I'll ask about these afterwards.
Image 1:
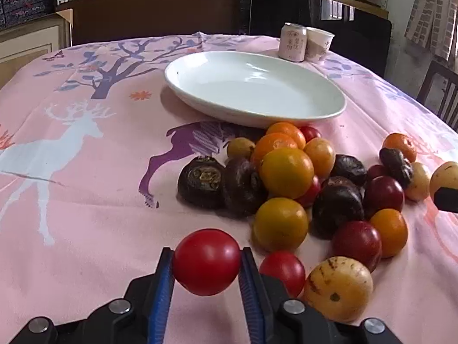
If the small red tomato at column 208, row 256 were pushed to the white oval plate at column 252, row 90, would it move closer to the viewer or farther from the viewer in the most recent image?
Farther.
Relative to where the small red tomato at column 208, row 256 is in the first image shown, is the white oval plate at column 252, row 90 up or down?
Up.
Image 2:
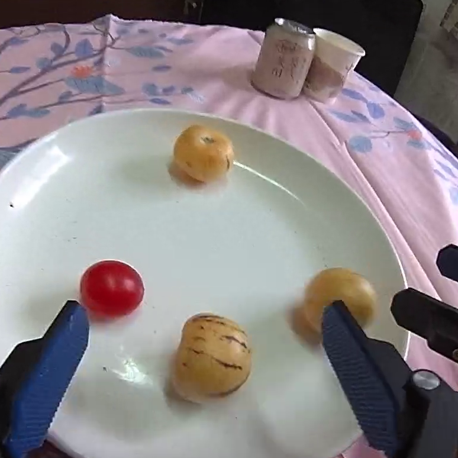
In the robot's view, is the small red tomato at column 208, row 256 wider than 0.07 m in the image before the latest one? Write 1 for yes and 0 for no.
0
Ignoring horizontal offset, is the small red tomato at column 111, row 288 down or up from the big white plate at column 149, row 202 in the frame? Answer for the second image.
Down.
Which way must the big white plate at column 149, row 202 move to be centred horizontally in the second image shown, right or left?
Right.
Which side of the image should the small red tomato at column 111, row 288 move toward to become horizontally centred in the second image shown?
Right.
